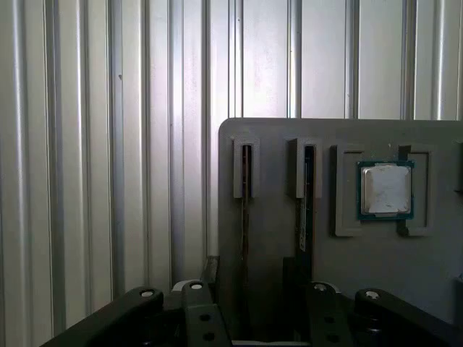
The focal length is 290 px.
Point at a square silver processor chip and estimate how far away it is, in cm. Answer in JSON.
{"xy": [386, 181], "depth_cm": 17.5}
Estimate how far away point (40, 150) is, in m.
0.188
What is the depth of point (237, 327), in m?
0.185
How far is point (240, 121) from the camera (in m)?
0.183
